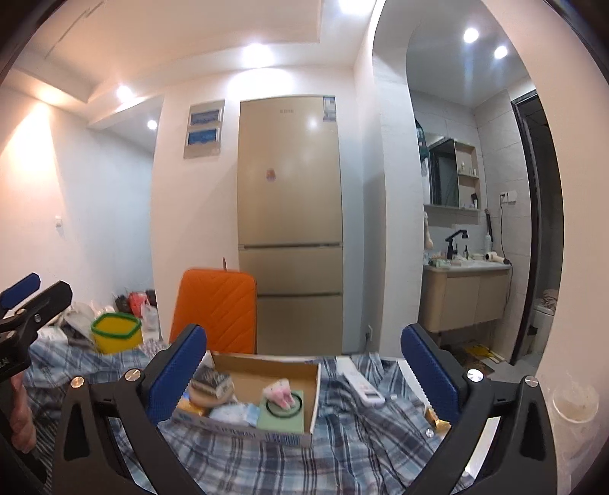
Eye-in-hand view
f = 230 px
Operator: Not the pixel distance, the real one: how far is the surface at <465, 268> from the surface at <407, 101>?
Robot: 109.3 cm or so.
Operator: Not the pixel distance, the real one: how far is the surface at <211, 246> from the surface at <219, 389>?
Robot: 145.4 cm or so.
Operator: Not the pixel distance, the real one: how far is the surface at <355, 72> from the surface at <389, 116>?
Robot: 73.9 cm or so.
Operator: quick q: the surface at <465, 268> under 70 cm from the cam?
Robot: no
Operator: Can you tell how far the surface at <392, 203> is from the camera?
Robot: The depth is 118.2 cm.
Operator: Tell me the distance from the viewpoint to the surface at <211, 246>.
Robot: About 162.9 cm.
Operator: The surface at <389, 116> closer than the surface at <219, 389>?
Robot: no
